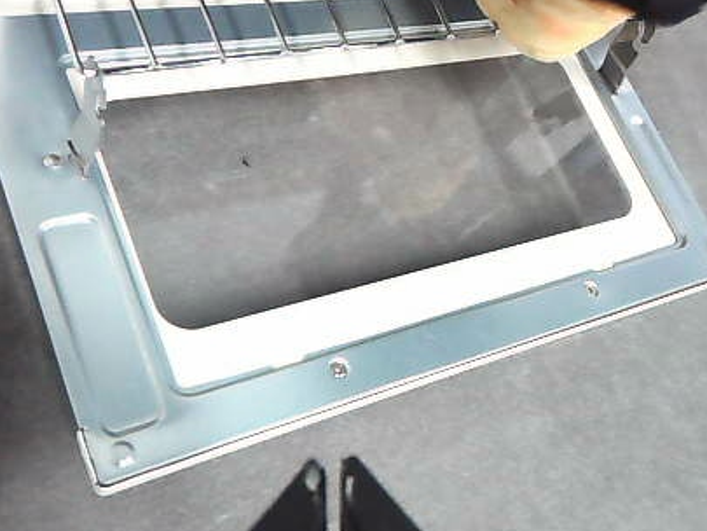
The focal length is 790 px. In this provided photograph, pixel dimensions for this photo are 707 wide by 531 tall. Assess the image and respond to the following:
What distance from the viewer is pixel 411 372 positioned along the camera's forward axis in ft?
0.90

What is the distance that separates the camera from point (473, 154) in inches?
15.44

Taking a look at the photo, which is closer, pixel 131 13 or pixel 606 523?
pixel 131 13

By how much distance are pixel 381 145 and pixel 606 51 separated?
0.13 meters

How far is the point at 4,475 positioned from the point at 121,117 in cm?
14.7

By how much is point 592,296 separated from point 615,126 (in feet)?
0.33

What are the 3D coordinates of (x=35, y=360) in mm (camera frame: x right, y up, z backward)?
(-108, -33, -268)

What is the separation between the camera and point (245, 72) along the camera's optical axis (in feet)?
1.04

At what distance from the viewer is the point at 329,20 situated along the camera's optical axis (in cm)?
33.7

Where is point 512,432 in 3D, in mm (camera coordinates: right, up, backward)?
(67, -70, -334)

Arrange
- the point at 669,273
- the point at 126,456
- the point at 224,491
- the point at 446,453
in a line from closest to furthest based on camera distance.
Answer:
the point at 126,456 < the point at 224,491 < the point at 446,453 < the point at 669,273

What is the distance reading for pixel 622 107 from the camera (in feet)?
1.27

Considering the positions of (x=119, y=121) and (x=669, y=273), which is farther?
(x=669, y=273)

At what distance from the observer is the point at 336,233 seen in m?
0.34

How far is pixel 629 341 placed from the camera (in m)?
0.38

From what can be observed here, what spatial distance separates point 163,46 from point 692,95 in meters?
0.33

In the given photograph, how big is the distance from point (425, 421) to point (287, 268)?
84 mm

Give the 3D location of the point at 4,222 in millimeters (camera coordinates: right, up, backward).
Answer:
(-125, 15, -284)

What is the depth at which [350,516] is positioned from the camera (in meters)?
0.10

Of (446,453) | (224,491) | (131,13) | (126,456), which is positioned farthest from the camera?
(446,453)

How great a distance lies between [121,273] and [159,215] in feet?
0.21

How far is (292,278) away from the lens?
0.32m

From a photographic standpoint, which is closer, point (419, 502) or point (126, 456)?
point (126, 456)
